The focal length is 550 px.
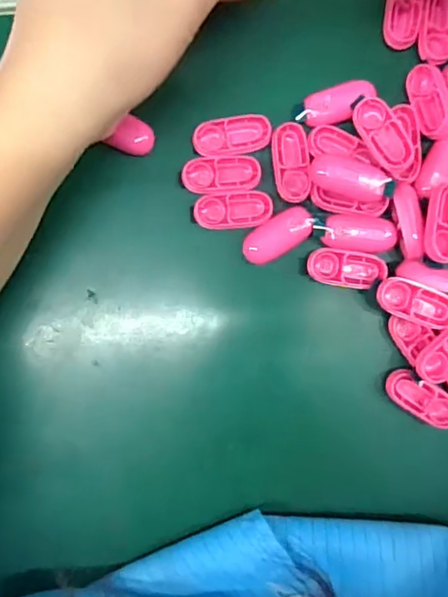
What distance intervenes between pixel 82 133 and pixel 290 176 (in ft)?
0.314

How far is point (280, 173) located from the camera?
240 mm

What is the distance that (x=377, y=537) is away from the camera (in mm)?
234

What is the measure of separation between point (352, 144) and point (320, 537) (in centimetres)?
17.0

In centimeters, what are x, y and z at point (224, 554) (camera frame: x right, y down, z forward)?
(0.1, 10.7, 23.5)

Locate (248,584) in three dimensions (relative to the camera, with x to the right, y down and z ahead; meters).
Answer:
(0.011, 0.117, 0.231)

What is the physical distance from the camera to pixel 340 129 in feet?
0.776

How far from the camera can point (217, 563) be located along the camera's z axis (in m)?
0.234

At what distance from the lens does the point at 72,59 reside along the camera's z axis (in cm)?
17.2

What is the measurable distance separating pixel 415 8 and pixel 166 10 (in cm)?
12.8

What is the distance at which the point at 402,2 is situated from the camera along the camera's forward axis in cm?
23.6

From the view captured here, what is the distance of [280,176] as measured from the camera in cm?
24.0

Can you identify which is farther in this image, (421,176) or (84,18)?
(421,176)

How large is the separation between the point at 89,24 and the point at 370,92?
0.409 feet

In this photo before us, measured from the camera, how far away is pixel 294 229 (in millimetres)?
238

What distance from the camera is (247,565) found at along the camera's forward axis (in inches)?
9.11

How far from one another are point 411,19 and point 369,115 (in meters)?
0.049

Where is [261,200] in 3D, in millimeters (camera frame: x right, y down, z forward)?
(17, -44, 241)
